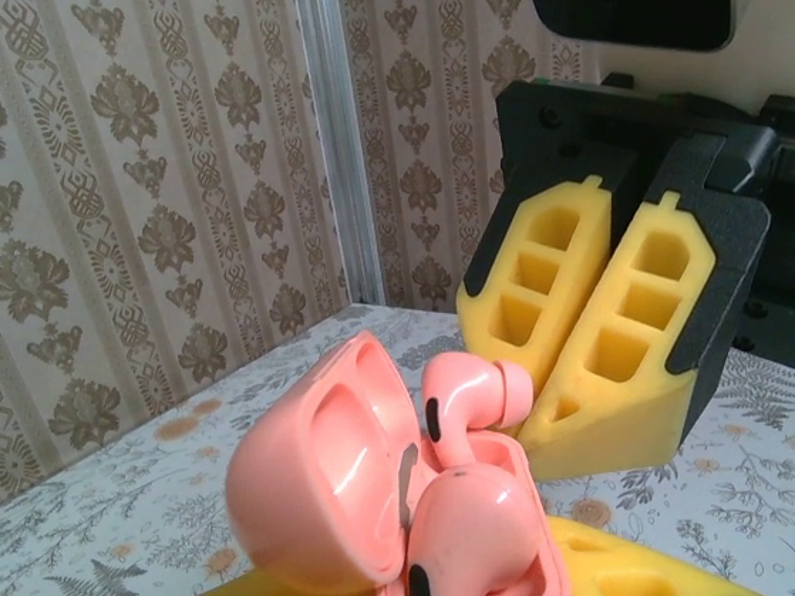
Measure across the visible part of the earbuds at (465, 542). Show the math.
Real size ≈ 1.5 cm
Endpoints: (408, 542), (541, 542)
Apparent size = 541 − 408 = 133 px
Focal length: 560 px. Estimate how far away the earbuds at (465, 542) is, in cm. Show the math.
Depth = focal length × real size ÷ apparent size = 560 × 1.5 ÷ 133 = 6.3 cm
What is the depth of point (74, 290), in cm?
52.1
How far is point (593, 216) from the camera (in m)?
0.122
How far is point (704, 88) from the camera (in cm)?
13.5
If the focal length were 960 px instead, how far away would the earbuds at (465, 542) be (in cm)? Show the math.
Depth = focal length × real size ÷ apparent size = 960 × 1.5 ÷ 133 = 10.8 cm
